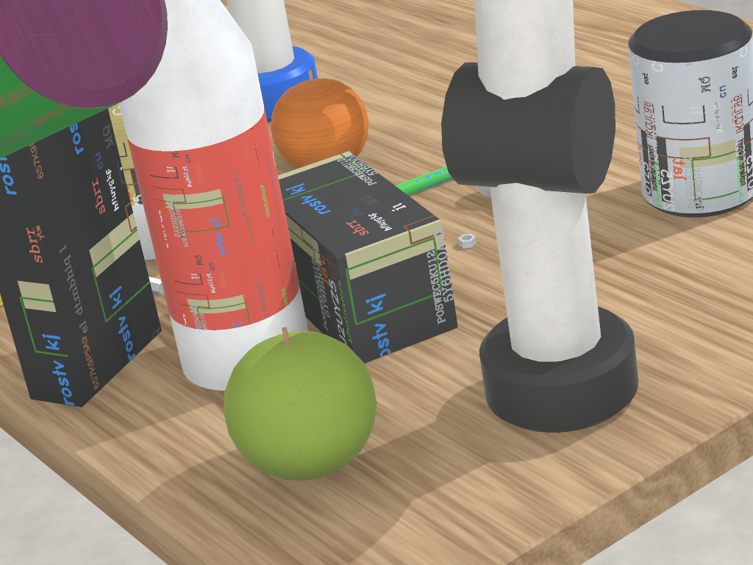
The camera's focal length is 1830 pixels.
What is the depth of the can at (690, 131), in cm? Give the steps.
Actual size ≈ 12.7 cm
Edge pixels: (690, 10), (690, 217)
Apparent size = 217 − 10 = 207 px
Depth = focal length × actual size ÷ apparent size = 1830 × 12.7 ÷ 207 = 112.3 cm
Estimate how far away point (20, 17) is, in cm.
46.0
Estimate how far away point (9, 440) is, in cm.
285.2
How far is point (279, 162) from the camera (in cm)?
129.3
